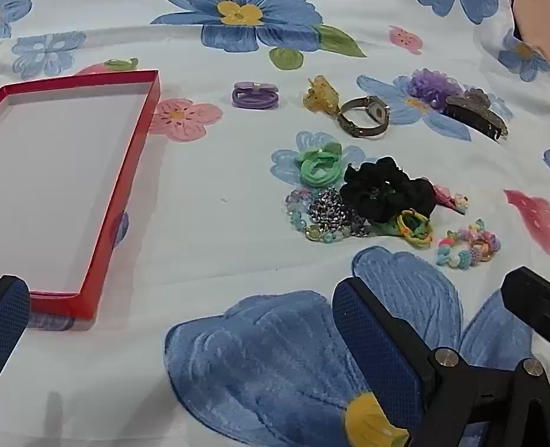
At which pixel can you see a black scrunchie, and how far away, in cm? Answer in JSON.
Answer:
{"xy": [385, 191], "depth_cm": 28.1}

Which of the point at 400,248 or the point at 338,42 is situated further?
the point at 338,42

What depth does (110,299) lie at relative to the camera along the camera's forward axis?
202 mm

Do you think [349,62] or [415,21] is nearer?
[349,62]

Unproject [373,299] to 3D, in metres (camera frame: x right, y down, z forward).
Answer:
(0.030, 0.023, 0.105)

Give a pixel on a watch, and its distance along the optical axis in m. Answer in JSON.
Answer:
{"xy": [362, 116], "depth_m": 0.386}

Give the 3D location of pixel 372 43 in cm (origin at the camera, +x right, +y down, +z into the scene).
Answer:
(18.0, -29.1, 54.8)

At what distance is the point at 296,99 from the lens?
0.389m

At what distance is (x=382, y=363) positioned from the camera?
89mm

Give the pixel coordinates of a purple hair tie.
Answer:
[255, 97]

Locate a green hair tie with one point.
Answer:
(318, 166)

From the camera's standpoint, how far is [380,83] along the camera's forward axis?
1.514 ft

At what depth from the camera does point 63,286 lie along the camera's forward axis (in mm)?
202

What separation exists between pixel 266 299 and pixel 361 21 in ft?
1.871

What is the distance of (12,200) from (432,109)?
0.503m

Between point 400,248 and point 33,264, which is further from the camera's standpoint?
point 400,248

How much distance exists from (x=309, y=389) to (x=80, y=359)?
11.7cm

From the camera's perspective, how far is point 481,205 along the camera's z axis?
1.036 ft

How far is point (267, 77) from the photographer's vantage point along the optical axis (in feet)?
1.353

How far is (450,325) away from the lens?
8.65 inches

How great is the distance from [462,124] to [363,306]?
1.305 ft

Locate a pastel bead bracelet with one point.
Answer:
(467, 247)
